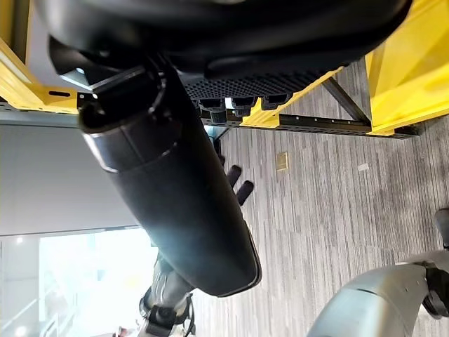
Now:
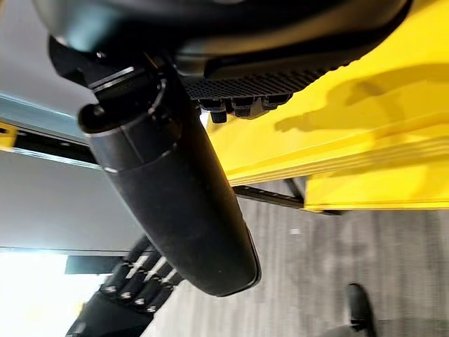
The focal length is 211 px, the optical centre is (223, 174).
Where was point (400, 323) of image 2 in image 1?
out of view
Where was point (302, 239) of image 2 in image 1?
[373, 174]
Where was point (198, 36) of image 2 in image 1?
on the gripper
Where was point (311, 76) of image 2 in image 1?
on the gripper
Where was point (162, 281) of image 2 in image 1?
hidden
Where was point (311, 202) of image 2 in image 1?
[379, 122]
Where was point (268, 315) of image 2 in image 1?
[343, 257]
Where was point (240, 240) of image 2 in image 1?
on the gripper
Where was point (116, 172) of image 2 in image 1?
on the gripper
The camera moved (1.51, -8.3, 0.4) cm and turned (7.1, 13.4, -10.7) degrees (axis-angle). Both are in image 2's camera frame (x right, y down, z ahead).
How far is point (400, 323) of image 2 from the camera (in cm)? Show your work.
In image 1: out of view, so can't triangulate
Depth ≈ 59.0 cm
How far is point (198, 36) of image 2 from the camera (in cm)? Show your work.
In image 1: it moves with the camera, so can't triangulate
Depth ≈ 4.3 cm
